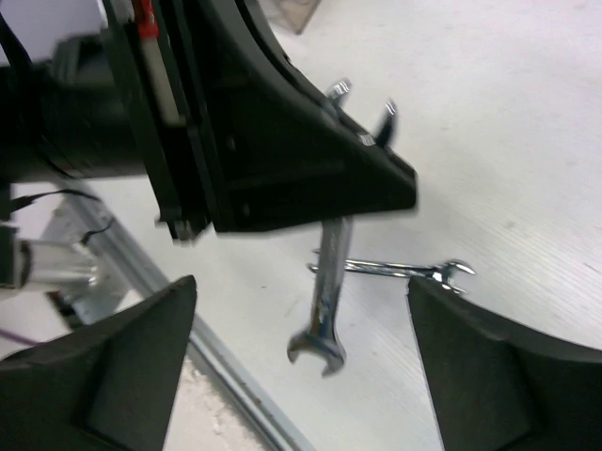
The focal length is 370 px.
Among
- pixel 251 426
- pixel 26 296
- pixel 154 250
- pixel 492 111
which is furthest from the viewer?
pixel 26 296

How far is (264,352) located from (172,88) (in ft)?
1.006

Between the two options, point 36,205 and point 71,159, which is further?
point 36,205

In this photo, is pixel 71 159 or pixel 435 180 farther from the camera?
pixel 435 180

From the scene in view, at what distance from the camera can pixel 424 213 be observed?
325 mm

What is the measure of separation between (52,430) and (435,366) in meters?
0.103

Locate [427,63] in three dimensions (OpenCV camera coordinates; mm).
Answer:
(113, -153, 340)

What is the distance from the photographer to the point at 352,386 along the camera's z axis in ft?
1.094

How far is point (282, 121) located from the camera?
5.35 inches

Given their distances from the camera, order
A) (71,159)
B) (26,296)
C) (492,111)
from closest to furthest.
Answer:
(71,159), (492,111), (26,296)

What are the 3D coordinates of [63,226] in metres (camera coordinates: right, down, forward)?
(-0.351, -0.002, 0.531)

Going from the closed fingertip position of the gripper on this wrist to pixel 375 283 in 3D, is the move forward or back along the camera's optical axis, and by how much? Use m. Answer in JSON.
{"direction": "forward", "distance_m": 0.187}

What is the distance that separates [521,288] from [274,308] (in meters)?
0.223

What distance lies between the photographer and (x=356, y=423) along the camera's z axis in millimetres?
328

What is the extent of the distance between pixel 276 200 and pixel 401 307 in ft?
0.694

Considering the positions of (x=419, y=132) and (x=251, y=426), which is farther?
(x=251, y=426)

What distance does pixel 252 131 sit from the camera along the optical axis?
13.9cm

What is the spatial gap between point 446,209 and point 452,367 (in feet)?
0.766

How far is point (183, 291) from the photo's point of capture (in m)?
0.134

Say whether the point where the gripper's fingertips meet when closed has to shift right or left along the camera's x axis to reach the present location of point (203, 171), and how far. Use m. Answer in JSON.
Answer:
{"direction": "left", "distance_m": 0.037}

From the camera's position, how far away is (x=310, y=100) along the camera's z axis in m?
0.145

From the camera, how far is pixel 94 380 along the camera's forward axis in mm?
78

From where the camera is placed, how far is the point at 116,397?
3.40 inches

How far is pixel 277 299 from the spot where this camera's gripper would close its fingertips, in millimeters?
236

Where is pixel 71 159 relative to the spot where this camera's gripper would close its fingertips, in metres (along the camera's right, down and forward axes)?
(-0.096, -0.052, 0.005)

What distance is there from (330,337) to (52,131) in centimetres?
16.6

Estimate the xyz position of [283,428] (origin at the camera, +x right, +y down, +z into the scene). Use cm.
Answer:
(-2.1, 19.5, 35.7)
